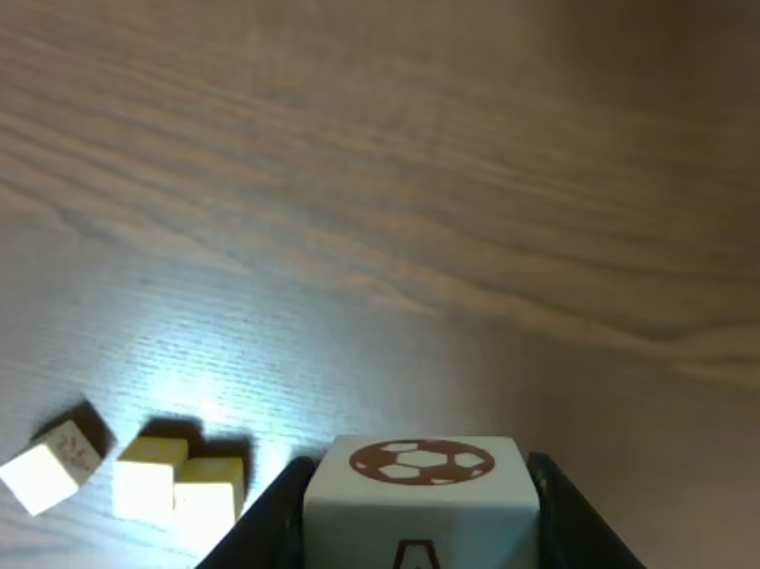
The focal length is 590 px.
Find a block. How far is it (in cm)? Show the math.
Location: (419, 502)
Edges: (304, 528), (535, 528)
Size in the image = 535 - 304 = 231 px
Physical size ≈ 2.9 cm
Distance from the camera = focal length × physical size / size in the image = 590 × 2.9 / 231 = 7.4 cm
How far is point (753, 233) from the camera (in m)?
0.34
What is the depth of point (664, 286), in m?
0.34
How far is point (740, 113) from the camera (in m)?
0.32
